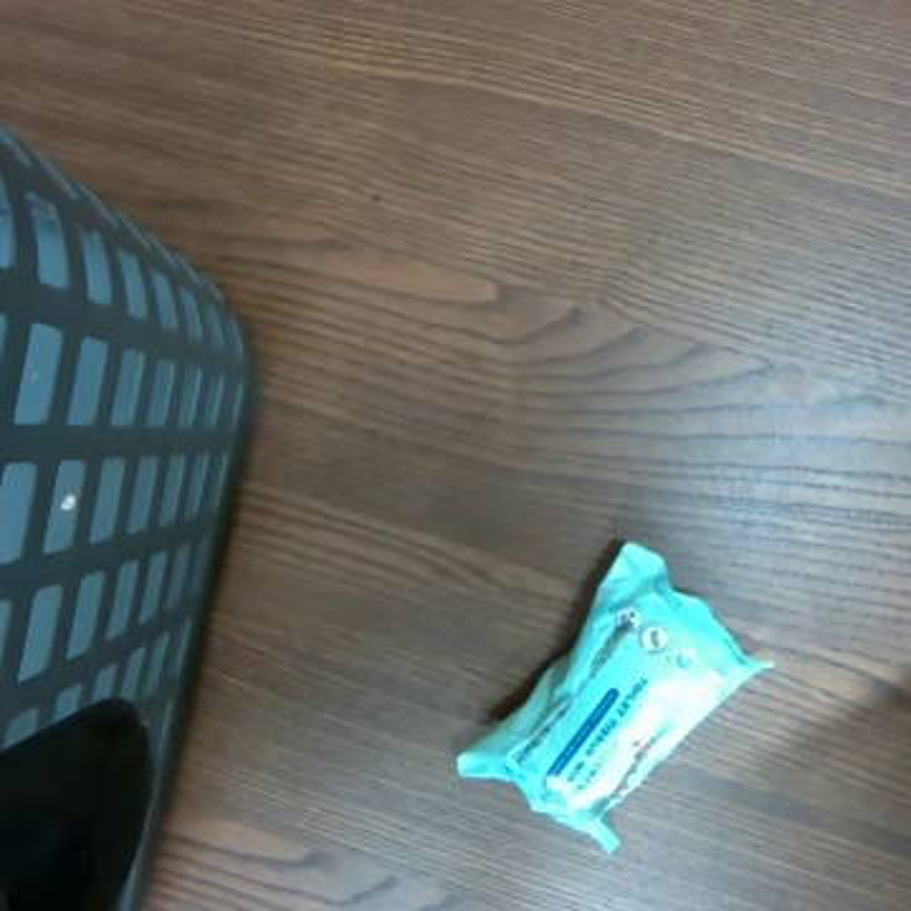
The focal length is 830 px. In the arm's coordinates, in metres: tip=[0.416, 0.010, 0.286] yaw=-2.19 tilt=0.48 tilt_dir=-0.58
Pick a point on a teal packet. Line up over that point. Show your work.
Teal packet: at (654, 666)
Spot straight below the gripper: (582, 542)
Offset right in the image ≈ 0.032 m
Offset up in the image ≈ -0.051 m
Image right, in the arm's axes = (cos(yaw), sin(yaw)) = (cos(-2.19), sin(-2.19)) = (-0.580, -0.814)
Image up, in the arm's axes = (-sin(yaw), cos(yaw)) = (0.814, -0.580)
Move = offset right · image right + offset up · image up = 0.032 · (-0.580, -0.814) + (-0.051) · (0.814, -0.580) = (-0.060, 0.004) m
Goal = tip + move = (0.416, 0.010) + (-0.060, 0.004) = (0.356, 0.014) m
Distance to move = √((-0.060)² + 0.004²) = 0.060 m
Lined up to begin with (within 0.02 m)? 0.060 ≥ 0.02, so no
